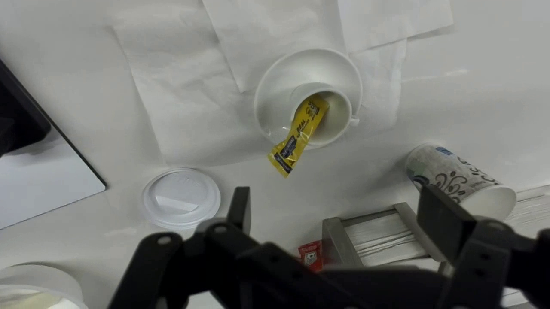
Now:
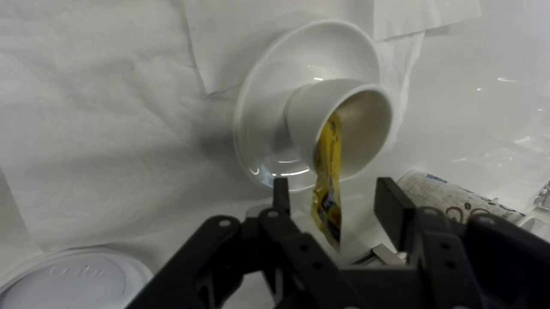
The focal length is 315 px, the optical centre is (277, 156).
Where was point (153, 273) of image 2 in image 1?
[221, 188]
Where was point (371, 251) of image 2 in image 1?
[392, 207]
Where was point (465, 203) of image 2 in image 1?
[452, 171]
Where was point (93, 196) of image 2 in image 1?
[188, 143]
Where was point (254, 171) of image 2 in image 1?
[268, 134]
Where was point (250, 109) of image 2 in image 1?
[266, 99]
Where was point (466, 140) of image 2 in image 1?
[493, 119]
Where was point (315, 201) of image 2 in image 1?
[276, 151]
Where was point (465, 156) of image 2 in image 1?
[497, 134]
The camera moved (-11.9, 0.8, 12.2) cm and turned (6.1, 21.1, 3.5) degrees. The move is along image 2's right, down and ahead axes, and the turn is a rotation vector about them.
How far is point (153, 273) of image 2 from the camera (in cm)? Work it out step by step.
Same point in image 1: (221, 188)
Lens distortion: small
With the camera's turn undone = (221, 188) rotated by (-6.1, -21.1, -3.5) degrees = (88, 238)
Parallax in x = 88 − 153 = -65 px
Pixels from centre = 88 − 277 = -189 px
Depth = (focal length × move right − pixels from centre × move ahead) ÷ parallax = (315 × (-11.9) − (-189) × 12.2) ÷ (-65) = (-3748.5 − (-2305.8)) ÷ (-65) = -1442.7 ÷ (-65) = 22.2 cm
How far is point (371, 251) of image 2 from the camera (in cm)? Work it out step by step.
Same point in image 1: (392, 207)
Lens distortion: small
With the camera's turn undone = (392, 207) rotated by (-6.1, -21.1, -3.5) degrees = (276, 235)
Parallax in x = 276 − 371 = -95 px
Pixels from centre = 276 − 277 = -1 px
Depth = (focal length × move right − pixels from centre × move ahead) ÷ parallax = (315 × (-11.9) − (-1) × 12.2) ÷ (-95) = (-3748.5 − (-12.2)) ÷ (-95) = -3736.3 ÷ (-95) = 39.3 cm
